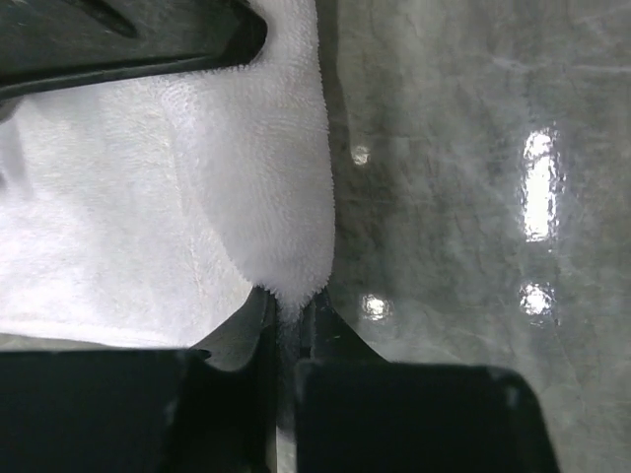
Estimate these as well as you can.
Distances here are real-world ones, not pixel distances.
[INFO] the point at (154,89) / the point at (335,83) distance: 7.4cm
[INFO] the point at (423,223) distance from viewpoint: 14.6cm
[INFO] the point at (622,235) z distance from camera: 12.8cm
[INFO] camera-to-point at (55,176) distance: 18.7cm
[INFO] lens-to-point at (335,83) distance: 13.9cm
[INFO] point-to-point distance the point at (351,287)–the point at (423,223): 4.0cm
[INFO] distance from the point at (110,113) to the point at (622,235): 20.2cm
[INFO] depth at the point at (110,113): 16.6cm
